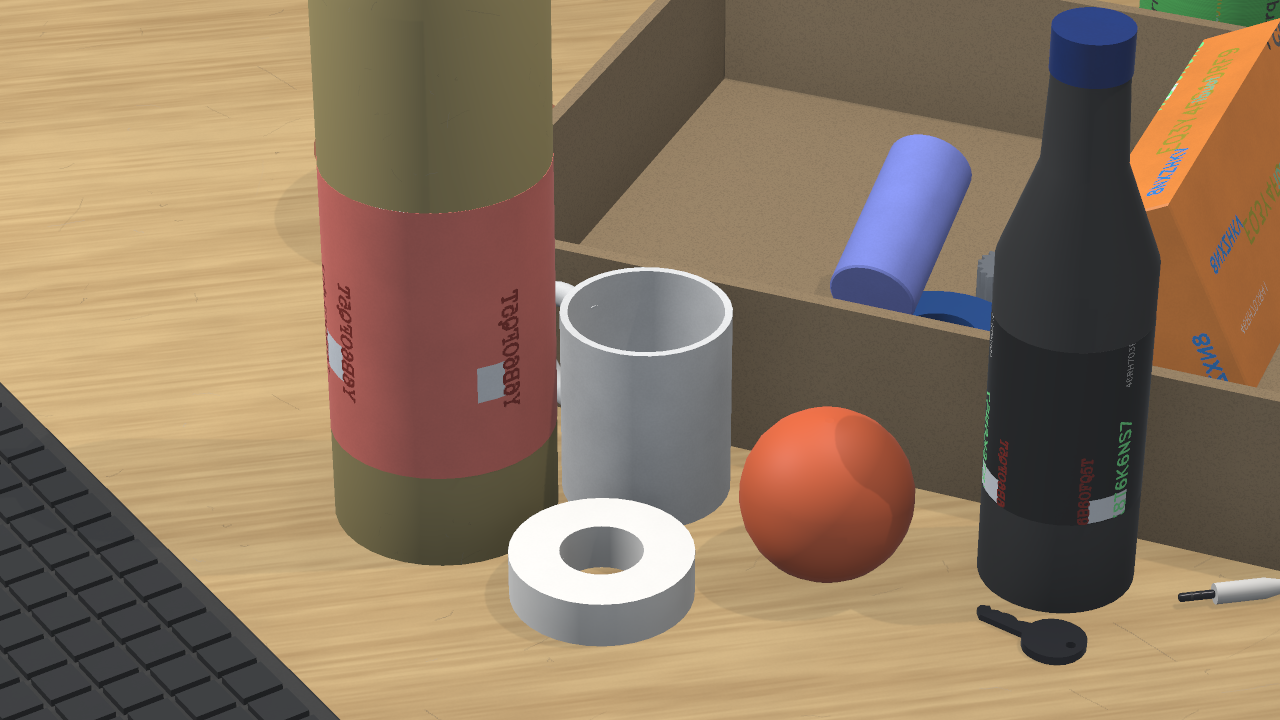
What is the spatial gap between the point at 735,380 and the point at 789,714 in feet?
0.593

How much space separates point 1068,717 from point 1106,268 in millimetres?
163

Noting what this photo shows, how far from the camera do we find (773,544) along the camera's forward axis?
1355 millimetres

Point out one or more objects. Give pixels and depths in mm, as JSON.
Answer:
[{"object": "plug", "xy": [1236, 591], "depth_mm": 1367}]

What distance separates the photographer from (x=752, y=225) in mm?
1611

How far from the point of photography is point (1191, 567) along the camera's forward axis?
54.78 inches

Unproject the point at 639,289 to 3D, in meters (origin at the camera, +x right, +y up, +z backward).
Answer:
(0.000, 0.028, -1.430)

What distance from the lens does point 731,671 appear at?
4.380ft

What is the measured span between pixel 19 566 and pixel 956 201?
0.420 m

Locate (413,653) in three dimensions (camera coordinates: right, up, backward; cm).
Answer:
(-8.4, -10.9, -134.5)

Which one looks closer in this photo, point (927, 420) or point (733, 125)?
point (927, 420)

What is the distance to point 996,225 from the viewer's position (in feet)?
5.286

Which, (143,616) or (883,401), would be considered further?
(883,401)

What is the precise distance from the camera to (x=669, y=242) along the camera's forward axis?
1.599m

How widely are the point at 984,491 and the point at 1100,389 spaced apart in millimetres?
75

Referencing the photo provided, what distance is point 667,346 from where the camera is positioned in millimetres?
1442

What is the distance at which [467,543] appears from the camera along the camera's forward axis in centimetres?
138.9
